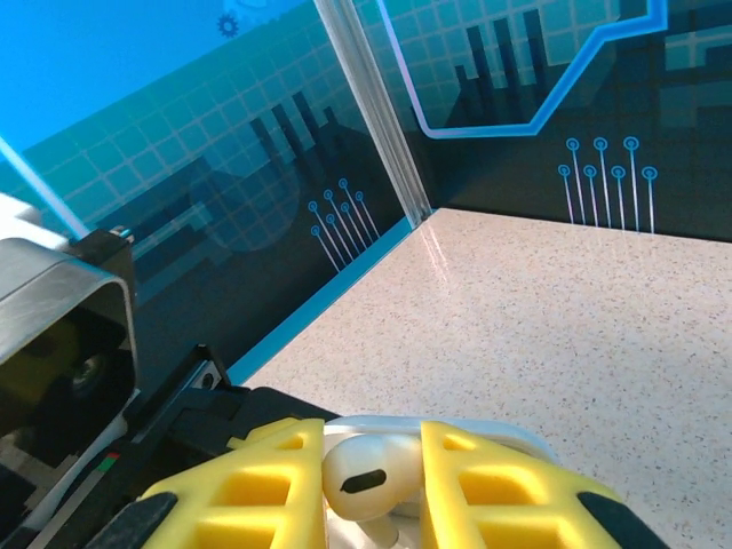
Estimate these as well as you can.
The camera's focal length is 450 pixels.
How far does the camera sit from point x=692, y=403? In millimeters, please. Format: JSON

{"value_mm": 394}

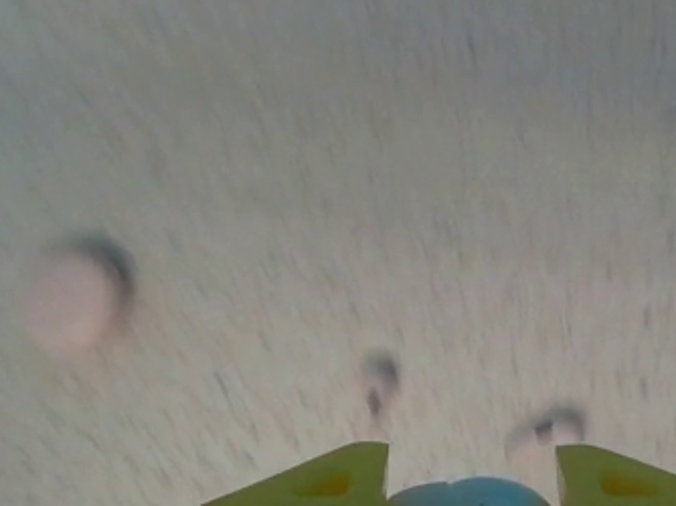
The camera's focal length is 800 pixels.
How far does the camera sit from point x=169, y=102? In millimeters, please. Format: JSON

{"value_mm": 421}

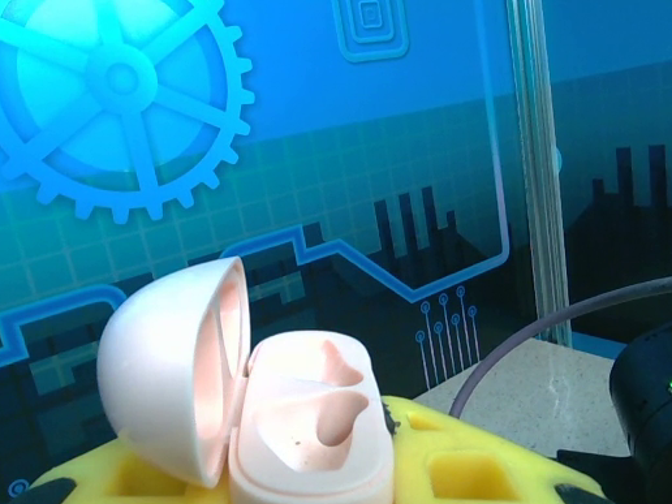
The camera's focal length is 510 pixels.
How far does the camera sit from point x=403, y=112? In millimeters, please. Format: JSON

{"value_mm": 698}

